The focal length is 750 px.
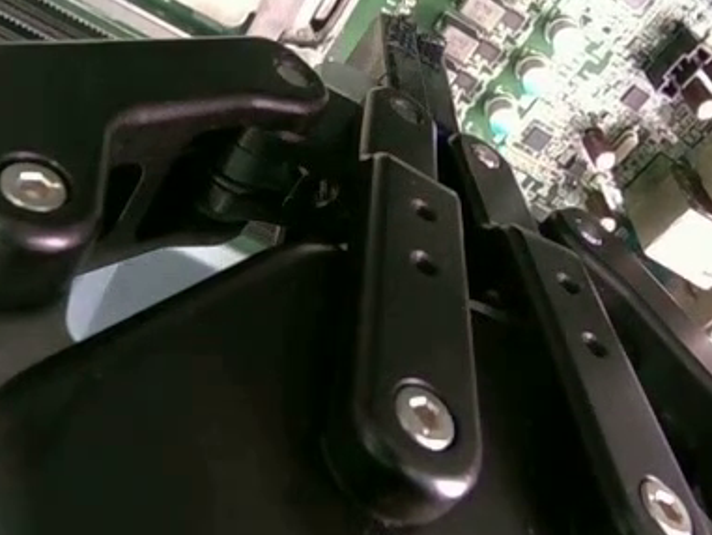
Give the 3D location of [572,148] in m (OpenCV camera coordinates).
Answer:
(0.063, -0.035, 0.215)

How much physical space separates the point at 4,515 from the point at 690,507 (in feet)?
0.214

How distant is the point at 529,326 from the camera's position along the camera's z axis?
97mm

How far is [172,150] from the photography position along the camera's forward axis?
0.327 feet

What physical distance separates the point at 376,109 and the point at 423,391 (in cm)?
6.3

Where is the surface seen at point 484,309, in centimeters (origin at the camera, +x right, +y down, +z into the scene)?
(1.8, 0.6, 10.3)

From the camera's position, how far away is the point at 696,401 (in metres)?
0.109

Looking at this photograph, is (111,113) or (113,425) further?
(111,113)

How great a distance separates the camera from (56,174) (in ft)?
0.250

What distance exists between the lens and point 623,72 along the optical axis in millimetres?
199

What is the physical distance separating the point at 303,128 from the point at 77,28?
113 millimetres

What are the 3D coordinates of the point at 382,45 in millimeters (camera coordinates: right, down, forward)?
(5, -46, 152)

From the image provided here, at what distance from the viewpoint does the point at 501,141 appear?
0.702ft

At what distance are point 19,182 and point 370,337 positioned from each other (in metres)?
0.038

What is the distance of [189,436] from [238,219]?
55 millimetres

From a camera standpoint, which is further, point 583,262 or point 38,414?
point 583,262

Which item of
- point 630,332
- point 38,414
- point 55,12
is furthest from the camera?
point 55,12

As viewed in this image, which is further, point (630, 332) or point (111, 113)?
point (630, 332)

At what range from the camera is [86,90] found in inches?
3.44

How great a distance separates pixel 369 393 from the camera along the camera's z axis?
69mm

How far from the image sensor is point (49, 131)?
7.9 centimetres

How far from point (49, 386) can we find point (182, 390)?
1.2cm

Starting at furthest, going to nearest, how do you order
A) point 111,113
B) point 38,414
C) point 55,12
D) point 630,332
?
point 55,12 → point 630,332 → point 111,113 → point 38,414
